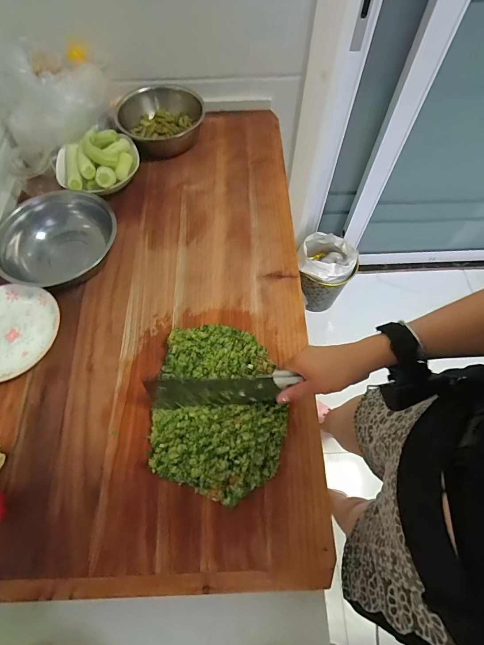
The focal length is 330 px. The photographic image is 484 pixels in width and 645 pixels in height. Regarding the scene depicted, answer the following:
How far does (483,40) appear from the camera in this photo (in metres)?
0.83

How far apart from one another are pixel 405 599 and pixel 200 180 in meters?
0.78

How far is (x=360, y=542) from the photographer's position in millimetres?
494

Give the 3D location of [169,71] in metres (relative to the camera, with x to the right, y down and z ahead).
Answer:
(-0.253, -0.880, 1.162)

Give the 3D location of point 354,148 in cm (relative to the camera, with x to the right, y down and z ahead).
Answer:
(48.1, -74.3, 141.8)

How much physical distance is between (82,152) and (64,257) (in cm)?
22.2

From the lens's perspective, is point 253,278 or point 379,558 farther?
point 253,278

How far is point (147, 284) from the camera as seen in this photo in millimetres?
621

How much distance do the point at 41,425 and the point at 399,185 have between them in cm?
135.5

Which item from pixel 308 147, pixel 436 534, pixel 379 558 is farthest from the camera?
pixel 308 147

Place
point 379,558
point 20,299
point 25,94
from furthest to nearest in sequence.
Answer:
point 25,94 > point 20,299 > point 379,558

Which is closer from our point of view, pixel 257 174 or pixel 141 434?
pixel 141 434

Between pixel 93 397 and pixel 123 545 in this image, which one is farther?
pixel 93 397

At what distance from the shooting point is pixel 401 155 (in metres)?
1.17

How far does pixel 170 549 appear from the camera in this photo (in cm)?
44.6

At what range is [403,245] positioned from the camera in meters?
1.52

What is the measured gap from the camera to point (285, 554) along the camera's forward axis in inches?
17.29

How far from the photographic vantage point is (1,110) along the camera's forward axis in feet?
2.23

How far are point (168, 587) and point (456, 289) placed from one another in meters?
1.68

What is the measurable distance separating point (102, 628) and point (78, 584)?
8.0 cm

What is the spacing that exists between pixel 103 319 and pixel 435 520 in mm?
553

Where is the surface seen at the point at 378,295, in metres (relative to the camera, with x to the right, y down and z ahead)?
(0.664, -0.130, 1.617)

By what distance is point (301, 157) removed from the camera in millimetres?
1208
